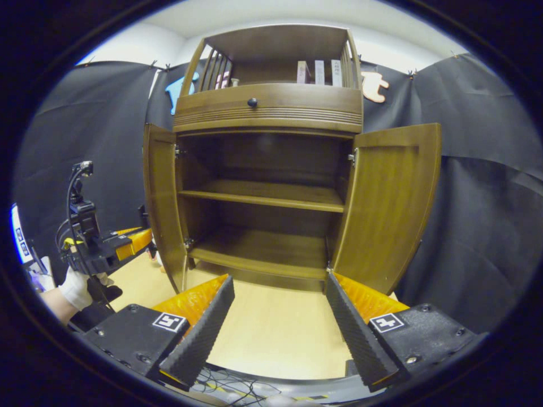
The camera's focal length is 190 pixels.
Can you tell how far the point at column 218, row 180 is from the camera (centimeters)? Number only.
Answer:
81.3
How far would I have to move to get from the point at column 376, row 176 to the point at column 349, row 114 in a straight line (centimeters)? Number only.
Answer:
22.0
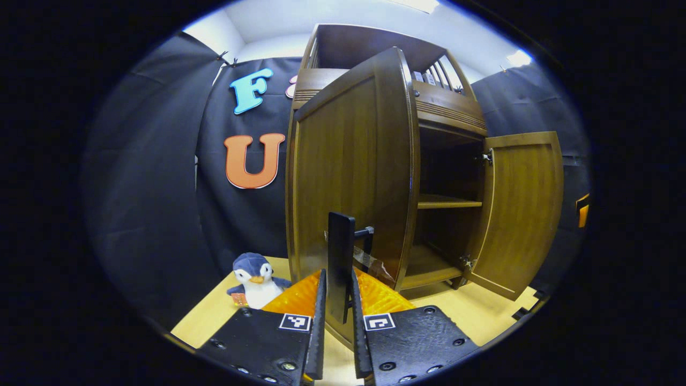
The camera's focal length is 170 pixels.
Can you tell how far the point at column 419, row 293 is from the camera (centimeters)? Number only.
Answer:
44.4
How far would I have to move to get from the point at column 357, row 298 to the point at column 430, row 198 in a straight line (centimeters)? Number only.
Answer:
44.7
